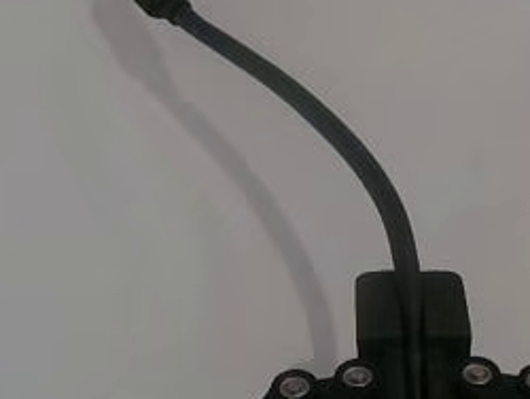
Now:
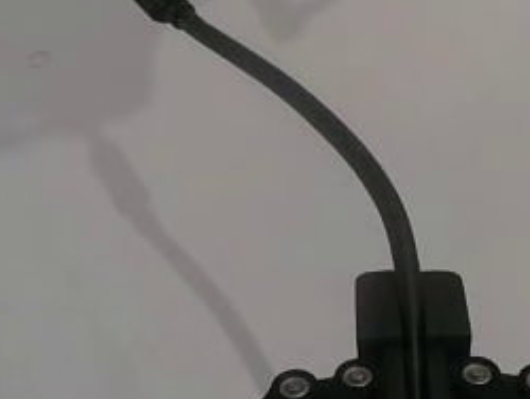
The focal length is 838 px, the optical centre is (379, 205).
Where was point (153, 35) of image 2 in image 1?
out of view
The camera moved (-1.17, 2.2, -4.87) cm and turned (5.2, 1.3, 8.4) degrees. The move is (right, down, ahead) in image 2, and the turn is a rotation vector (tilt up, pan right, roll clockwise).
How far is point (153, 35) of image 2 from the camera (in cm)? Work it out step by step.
Match in image 1: out of view, so can't triangulate
Depth ≈ 30.4 cm
